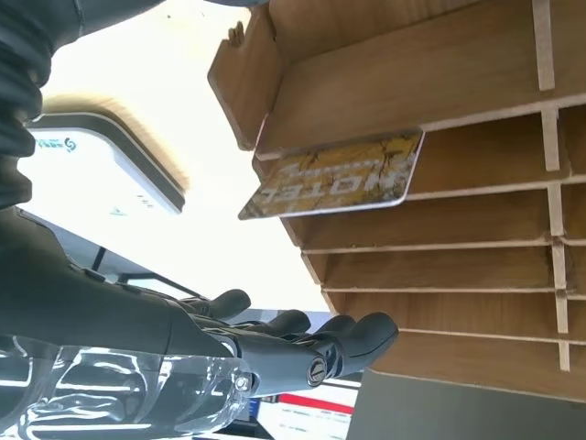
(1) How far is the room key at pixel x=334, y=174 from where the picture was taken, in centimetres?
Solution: About 11.7 centimetres.
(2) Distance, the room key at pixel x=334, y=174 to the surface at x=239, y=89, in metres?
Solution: About 0.053 metres.
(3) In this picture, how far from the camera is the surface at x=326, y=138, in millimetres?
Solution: About 133 millimetres.
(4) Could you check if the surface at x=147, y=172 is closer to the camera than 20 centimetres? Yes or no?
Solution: No.
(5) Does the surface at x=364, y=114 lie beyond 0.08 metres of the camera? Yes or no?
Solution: Yes.
